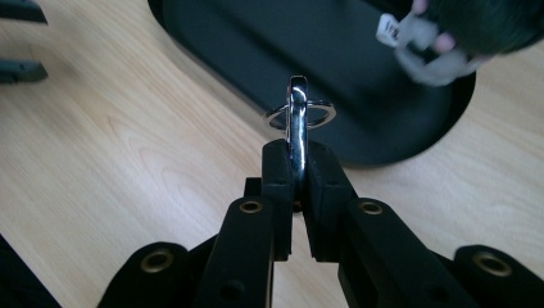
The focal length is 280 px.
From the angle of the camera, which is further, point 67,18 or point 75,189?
point 67,18

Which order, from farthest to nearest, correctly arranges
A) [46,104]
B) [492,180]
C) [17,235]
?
[46,104] > [17,235] > [492,180]

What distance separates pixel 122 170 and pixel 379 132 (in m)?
0.225

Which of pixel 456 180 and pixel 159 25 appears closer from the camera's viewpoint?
pixel 456 180

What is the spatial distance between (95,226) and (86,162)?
0.194 feet

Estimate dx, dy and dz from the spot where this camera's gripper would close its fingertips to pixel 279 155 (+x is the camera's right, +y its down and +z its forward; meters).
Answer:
(-0.006, -0.006, -0.018)

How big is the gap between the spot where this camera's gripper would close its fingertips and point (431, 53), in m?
0.132

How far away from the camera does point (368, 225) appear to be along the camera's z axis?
0.214 ft

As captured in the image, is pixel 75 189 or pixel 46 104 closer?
pixel 75 189

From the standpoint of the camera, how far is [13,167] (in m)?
0.261

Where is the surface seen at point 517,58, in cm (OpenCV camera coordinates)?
(20.5, -7.9, 23.0)

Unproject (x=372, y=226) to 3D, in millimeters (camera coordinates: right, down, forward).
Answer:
(24, 17, 65)

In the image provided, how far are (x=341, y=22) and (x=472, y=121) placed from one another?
138 mm

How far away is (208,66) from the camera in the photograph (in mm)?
254

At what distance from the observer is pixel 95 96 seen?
0.874 feet

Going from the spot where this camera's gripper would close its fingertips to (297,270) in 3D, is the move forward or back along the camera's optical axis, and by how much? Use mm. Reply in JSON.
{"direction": "forward", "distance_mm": 104}

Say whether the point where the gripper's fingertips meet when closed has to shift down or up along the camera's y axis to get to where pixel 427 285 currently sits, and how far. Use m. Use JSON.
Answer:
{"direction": "down", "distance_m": 0.016}

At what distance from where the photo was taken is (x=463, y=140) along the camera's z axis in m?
0.222

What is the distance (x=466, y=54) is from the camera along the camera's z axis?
0.162 meters

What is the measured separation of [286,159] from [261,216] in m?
0.028

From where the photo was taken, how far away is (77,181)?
9.88 inches

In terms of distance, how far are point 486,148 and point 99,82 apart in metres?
0.347

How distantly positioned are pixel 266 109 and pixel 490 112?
0.183 meters

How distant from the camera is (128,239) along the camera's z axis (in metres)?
0.235

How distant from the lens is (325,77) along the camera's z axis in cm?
24.2

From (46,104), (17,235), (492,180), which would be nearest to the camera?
(492,180)

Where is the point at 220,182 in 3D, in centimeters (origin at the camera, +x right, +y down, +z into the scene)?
(-4.4, 2.5, 23.7)
